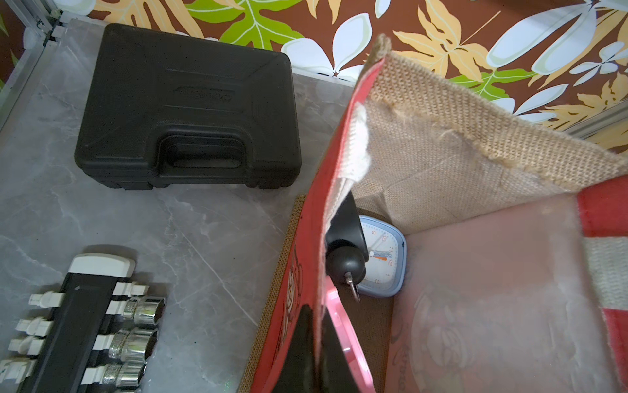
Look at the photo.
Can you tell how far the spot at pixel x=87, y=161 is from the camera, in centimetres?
21.4 cm.
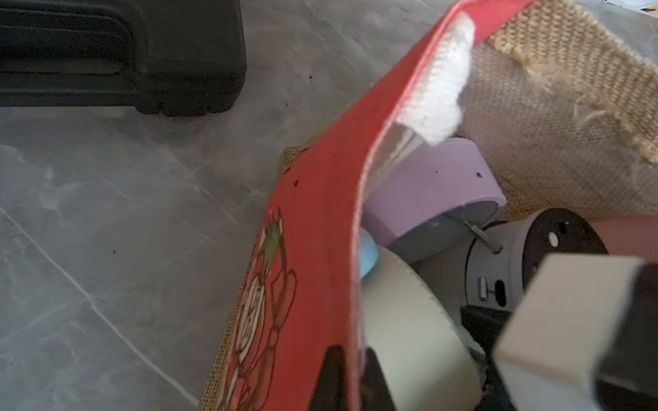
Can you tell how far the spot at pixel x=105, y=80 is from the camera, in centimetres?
26.2 cm.
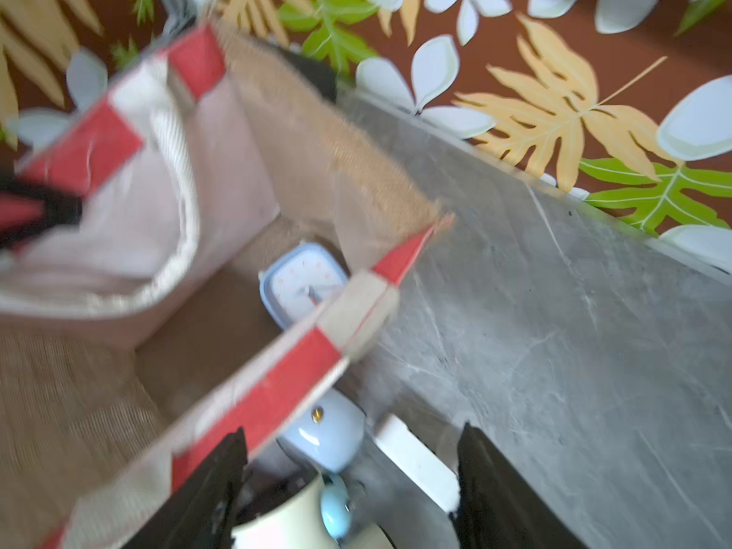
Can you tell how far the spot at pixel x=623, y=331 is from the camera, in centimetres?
40.8 cm.
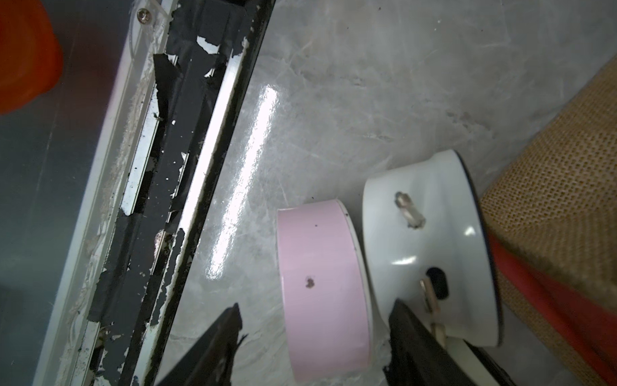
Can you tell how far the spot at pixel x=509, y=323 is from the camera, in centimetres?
16.9 cm.
